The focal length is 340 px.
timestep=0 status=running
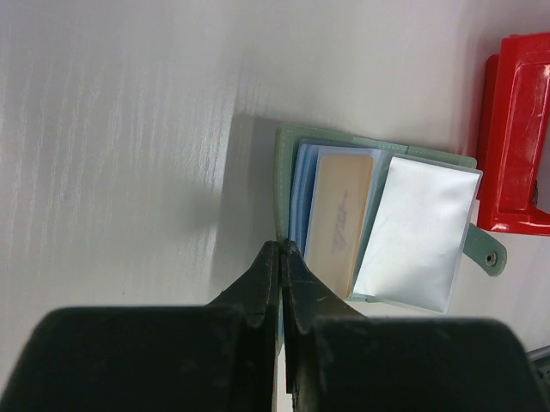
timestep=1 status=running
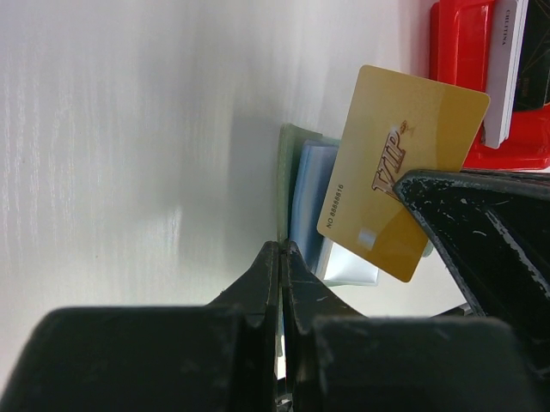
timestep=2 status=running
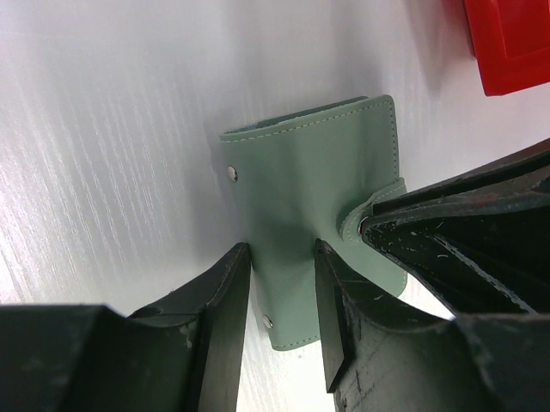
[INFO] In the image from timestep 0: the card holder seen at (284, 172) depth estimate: 15 centimetres
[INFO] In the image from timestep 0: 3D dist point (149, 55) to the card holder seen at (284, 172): 7 centimetres
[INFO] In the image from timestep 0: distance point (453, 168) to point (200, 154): 15 centimetres
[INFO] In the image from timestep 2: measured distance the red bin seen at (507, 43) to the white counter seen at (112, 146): 16 centimetres
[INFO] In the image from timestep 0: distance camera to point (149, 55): 13 centimetres
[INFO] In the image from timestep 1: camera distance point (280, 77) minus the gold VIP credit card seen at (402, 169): 4 centimetres
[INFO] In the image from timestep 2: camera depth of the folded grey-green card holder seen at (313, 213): 14 centimetres
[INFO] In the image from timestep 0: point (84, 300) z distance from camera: 14 centimetres
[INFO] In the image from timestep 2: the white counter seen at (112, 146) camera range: 12 centimetres
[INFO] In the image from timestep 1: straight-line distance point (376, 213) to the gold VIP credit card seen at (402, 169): 2 centimetres
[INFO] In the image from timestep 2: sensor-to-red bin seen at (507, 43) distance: 14 centimetres
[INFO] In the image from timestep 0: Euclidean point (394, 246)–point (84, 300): 17 centimetres
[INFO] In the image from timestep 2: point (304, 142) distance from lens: 13 centimetres
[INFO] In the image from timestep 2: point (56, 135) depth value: 12 centimetres
